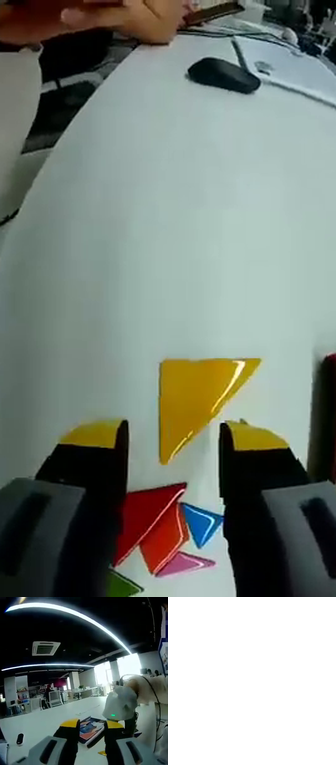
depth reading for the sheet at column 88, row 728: 0.3m.
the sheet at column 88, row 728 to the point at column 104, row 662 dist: 4.9m.
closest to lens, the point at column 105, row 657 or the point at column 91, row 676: The point at column 105, row 657.
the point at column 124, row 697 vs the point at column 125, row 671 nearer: The point at column 124, row 697.
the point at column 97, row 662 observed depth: 4.9m.
